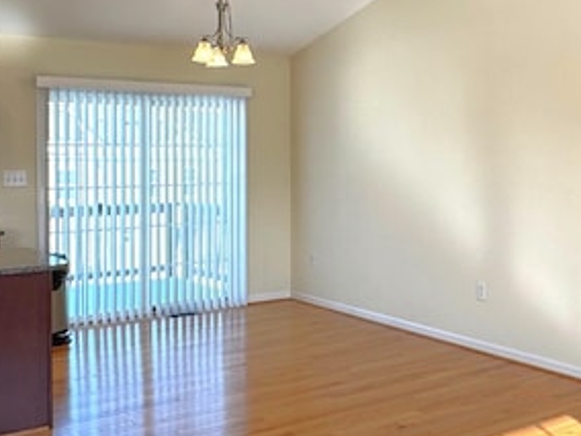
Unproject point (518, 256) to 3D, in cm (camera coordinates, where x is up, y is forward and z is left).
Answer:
(-27, 501, -159)

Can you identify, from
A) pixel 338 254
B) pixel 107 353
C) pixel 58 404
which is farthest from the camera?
pixel 338 254

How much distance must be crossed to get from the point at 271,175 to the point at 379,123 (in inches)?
65.6

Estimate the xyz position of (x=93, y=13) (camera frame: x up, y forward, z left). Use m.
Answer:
(1.62, 6.01, 1.51)

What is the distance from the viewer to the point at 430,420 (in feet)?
13.2

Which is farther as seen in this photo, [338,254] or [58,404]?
[338,254]

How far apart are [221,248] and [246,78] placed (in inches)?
66.1

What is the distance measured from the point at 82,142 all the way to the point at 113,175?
14.9 inches

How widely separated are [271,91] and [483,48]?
284 cm

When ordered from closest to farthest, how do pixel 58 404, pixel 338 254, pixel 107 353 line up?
1. pixel 58 404
2. pixel 107 353
3. pixel 338 254

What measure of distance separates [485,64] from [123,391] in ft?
10.7

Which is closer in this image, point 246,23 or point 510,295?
point 510,295

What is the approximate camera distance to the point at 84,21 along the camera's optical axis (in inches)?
244

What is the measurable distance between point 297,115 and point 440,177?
7.57 feet

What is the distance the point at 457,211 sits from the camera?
5.54 meters

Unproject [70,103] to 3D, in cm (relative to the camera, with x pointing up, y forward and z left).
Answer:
(100, 663, 183)

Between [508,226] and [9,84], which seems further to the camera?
[9,84]

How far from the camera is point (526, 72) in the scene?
484 cm

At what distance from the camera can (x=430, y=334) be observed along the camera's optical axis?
5862mm

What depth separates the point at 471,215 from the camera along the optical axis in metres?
5.41

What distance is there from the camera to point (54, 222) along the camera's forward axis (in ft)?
21.8

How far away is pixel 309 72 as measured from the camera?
7313 mm

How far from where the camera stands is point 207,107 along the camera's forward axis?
7201 mm
